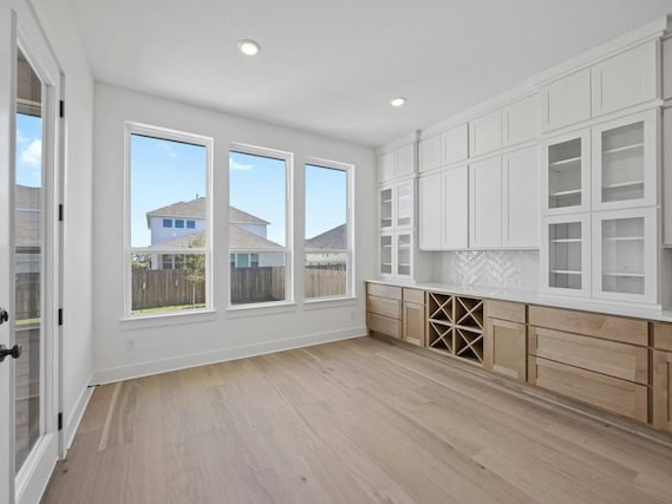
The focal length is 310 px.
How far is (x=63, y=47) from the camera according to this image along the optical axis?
6.36 ft

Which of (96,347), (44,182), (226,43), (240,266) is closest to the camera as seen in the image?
(44,182)

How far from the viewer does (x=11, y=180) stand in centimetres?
123

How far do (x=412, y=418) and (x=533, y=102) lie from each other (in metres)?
3.16

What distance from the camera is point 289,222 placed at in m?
4.20

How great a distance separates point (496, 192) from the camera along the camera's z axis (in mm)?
3498

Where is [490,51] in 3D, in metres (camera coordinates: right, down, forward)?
(1.28, -1.67, 2.65)

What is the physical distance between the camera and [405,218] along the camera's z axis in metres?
4.59

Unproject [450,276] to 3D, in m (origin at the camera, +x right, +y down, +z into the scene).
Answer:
(1.57, 0.34, 4.39)

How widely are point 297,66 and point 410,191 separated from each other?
233 centimetres

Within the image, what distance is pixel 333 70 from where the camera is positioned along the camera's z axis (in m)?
2.88

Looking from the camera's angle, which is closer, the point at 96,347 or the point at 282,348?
the point at 96,347

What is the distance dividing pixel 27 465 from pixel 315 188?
3.83m

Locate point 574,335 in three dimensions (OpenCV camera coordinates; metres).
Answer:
(1.90, 0.67, 2.58)

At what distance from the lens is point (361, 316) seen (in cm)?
483

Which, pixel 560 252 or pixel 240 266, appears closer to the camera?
pixel 560 252

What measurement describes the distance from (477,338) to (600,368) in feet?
3.53

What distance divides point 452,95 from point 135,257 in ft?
12.4

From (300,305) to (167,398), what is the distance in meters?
1.93

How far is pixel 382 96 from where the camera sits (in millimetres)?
3383

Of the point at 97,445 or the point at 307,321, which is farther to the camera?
the point at 307,321

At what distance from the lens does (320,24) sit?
7.55ft

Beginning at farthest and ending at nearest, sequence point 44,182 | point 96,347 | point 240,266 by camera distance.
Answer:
point 240,266 → point 96,347 → point 44,182
